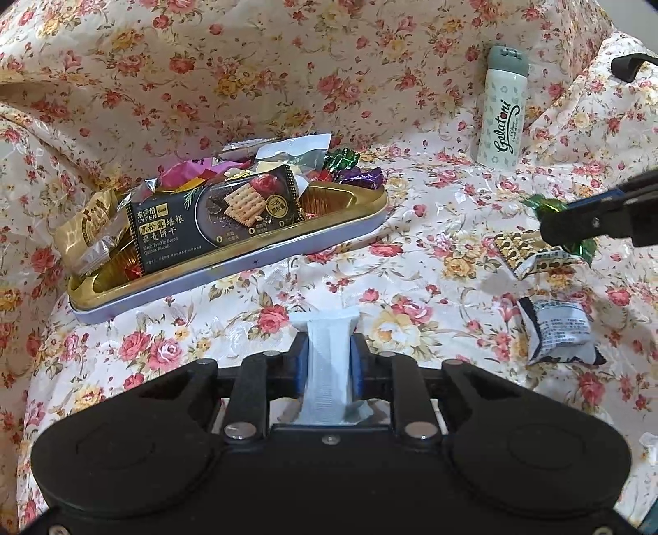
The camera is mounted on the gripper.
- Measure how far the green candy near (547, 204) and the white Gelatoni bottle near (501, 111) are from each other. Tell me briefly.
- About 29.1 cm apart.
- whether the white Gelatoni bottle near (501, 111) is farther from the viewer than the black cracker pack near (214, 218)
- Yes.
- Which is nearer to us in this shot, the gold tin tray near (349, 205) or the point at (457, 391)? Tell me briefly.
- It looks like the point at (457, 391) is nearer.
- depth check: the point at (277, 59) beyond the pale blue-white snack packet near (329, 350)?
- Yes.
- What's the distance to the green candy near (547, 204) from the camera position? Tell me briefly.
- 14.1 cm or so.
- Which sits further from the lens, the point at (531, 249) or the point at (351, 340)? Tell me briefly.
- The point at (531, 249), by depth.
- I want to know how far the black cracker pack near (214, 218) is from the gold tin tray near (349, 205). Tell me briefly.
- roughly 10.9 cm
